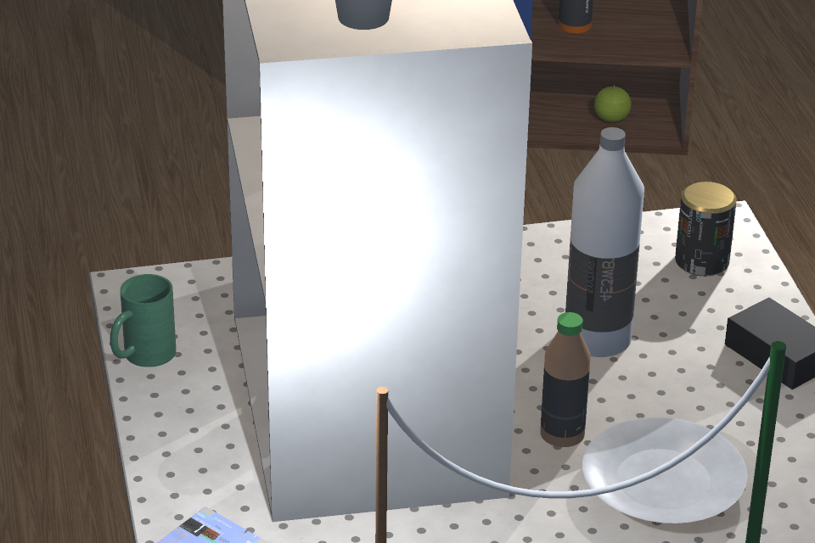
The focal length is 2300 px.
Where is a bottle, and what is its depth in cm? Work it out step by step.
Pixel: (565, 384)
Opposite edges: (543, 378), (589, 381)
Apparent size = √((589 - 543)² + (381 - 378)²) = 46 px
Physical size ≈ 5.5 cm
Depth = focal length × physical size / apparent size = 2300 × 5.5 / 46 = 275.0 cm
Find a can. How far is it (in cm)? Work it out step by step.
Pixel: (705, 228)
Opposite edges: (700, 275), (710, 182)
Apparent size = √((710 - 700)² + (275 - 182)²) = 94 px
Physical size ≈ 12.6 cm
Depth = focal length × physical size / apparent size = 2300 × 12.6 / 94 = 308.3 cm
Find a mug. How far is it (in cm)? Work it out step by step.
Pixel: (146, 321)
Opposite edges: (139, 275), (144, 366)
Apparent size = √((144 - 139)² + (366 - 275)²) = 91 px
Physical size ≈ 11.6 cm
Depth = focal length × physical size / apparent size = 2300 × 11.6 / 91 = 293.2 cm
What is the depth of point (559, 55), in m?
4.608
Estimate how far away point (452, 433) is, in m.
2.669
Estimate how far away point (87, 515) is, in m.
3.783
